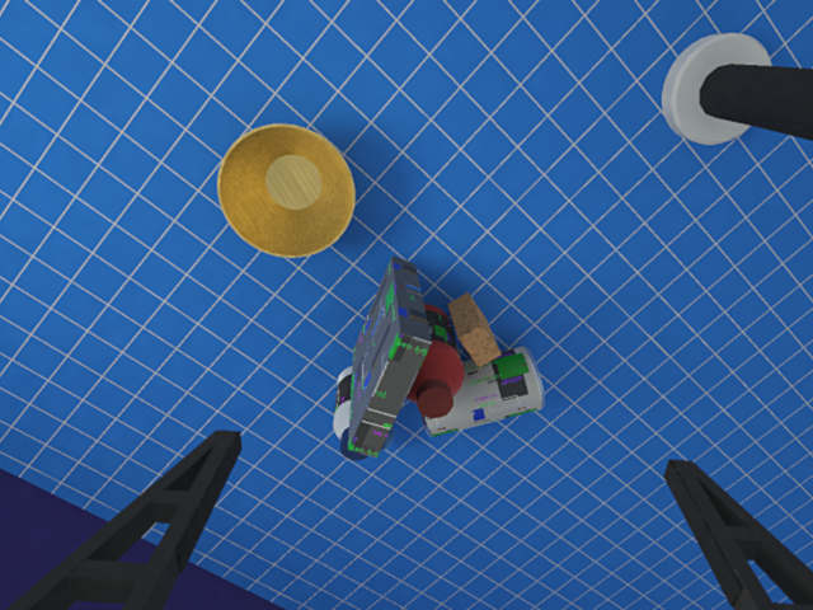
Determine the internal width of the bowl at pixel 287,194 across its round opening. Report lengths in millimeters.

106

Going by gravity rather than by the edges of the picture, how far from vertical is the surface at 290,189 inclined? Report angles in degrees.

90

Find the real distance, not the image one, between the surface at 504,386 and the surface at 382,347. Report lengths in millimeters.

159

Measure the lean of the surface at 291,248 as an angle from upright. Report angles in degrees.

27

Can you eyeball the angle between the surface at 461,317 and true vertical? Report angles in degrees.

0

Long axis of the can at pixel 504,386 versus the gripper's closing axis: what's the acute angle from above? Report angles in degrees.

17

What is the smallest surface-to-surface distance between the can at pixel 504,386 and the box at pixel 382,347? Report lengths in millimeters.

40

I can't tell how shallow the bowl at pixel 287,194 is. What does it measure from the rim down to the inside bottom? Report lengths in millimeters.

42

